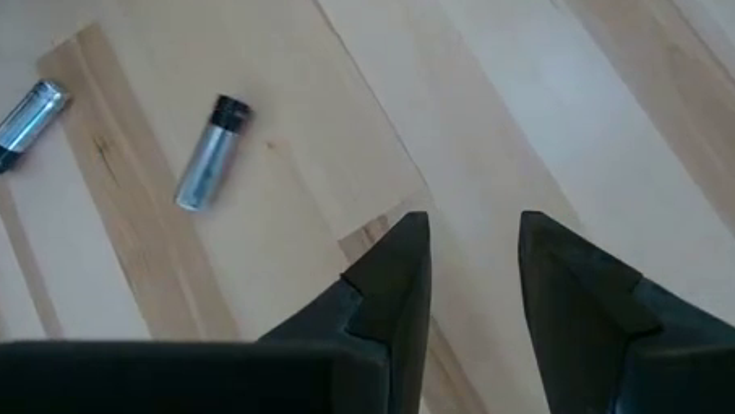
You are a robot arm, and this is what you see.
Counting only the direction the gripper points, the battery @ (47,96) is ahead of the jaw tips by 14 centimeters.
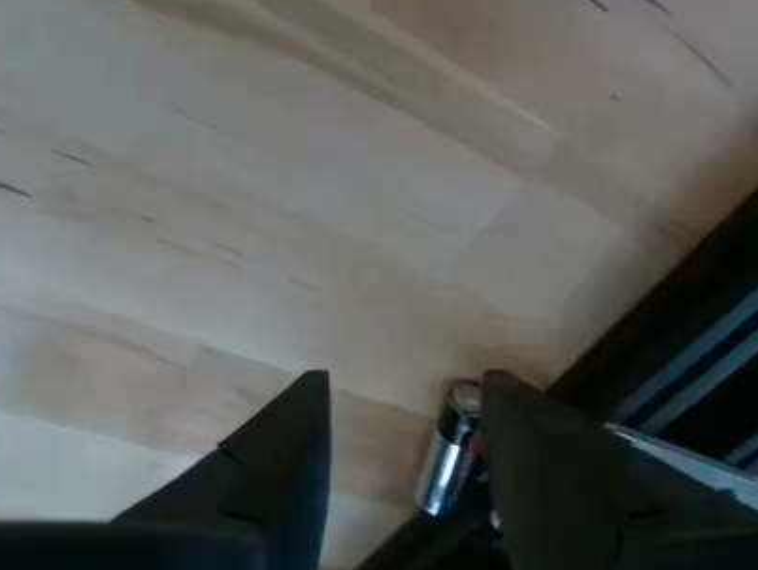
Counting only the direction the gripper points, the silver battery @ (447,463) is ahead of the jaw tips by 6 centimeters.
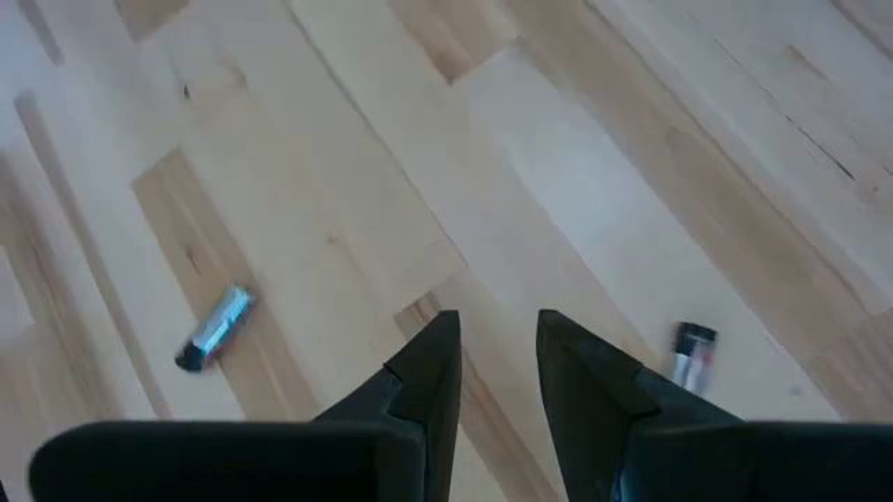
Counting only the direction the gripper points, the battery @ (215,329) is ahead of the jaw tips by 11 centimeters.
